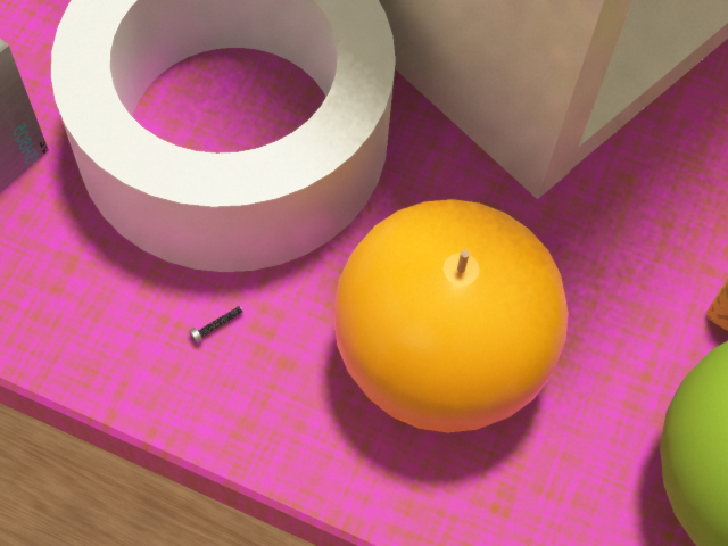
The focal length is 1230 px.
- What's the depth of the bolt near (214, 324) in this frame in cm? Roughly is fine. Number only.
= 42
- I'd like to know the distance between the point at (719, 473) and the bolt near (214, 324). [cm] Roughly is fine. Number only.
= 17
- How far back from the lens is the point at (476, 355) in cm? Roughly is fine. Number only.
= 35
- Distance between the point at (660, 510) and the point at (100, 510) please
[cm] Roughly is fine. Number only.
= 87
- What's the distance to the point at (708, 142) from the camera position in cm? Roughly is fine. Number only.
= 46
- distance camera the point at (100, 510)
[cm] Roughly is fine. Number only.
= 118
